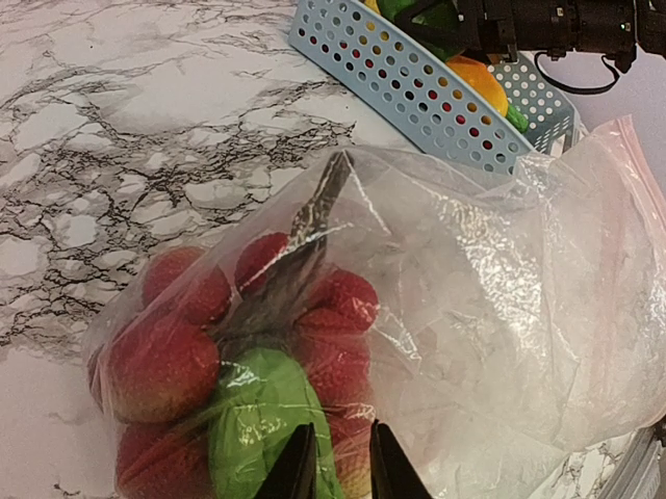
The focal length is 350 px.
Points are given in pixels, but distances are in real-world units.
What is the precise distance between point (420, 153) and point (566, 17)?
178 millimetres

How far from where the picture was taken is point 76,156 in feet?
0.60

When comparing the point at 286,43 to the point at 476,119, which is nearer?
the point at 476,119

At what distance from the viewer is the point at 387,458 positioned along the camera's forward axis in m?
0.07

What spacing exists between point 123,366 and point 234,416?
4.2 cm

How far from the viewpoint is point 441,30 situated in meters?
0.24

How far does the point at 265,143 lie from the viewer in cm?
24.3

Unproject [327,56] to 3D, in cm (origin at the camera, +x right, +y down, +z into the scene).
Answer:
(-1.1, -18.2, 28.4)

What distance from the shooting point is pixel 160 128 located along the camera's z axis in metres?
0.22

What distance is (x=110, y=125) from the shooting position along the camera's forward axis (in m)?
0.20

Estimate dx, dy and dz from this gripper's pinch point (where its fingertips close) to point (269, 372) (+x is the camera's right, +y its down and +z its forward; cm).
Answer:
(-2.4, -1.6, 1.4)

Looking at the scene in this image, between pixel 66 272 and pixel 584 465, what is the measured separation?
445 mm

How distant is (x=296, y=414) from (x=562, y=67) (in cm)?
87.1

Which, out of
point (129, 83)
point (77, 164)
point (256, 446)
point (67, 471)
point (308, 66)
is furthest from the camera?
point (308, 66)

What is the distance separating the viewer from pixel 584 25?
0.19 m

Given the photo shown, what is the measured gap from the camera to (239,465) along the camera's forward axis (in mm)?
87

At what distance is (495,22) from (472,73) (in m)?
0.11

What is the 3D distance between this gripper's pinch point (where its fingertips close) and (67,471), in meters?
0.15

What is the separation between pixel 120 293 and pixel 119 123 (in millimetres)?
127

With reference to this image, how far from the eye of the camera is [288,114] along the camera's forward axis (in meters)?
0.26

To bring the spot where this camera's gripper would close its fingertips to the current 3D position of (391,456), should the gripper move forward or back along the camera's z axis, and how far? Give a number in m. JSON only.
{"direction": "back", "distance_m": 0.021}

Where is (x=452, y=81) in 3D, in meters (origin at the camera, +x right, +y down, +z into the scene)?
(0.085, -0.132, 0.234)

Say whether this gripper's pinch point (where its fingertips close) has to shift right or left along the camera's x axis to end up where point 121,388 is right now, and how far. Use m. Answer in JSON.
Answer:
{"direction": "left", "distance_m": 0.073}

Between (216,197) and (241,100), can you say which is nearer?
(216,197)

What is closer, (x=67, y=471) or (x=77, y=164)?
(x=67, y=471)

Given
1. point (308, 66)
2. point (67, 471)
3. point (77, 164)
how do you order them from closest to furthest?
1. point (67, 471)
2. point (77, 164)
3. point (308, 66)

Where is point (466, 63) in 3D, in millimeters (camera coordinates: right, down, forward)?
(135, -204, 317)
